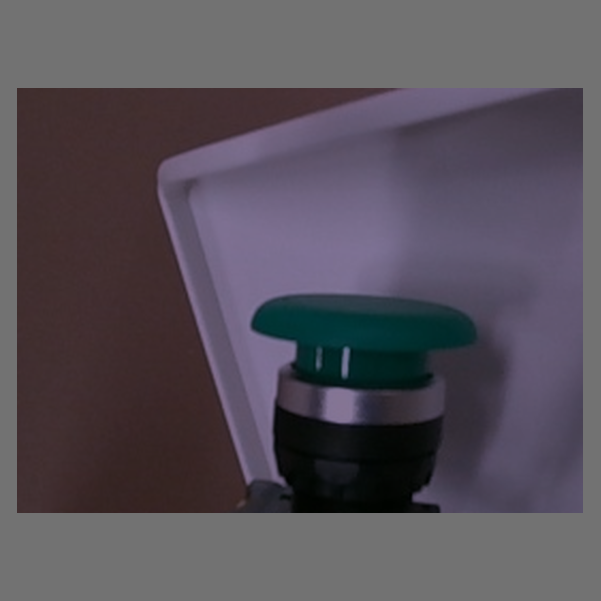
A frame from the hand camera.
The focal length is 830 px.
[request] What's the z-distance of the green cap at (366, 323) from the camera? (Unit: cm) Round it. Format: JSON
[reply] {"value_cm": 14}
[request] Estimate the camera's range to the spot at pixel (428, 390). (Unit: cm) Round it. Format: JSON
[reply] {"value_cm": 14}
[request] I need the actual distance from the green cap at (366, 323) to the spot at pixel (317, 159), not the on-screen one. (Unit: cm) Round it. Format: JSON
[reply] {"value_cm": 11}
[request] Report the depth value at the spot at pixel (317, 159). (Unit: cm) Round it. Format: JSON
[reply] {"value_cm": 23}
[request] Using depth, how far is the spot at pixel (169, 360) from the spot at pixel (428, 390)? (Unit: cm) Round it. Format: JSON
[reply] {"value_cm": 17}
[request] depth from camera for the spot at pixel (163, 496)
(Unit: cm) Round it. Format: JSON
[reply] {"value_cm": 31}
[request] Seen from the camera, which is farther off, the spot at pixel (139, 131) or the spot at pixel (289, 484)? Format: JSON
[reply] {"value": "spot at pixel (139, 131)"}
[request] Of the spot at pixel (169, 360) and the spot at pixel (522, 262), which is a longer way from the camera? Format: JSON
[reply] {"value": "spot at pixel (169, 360)"}
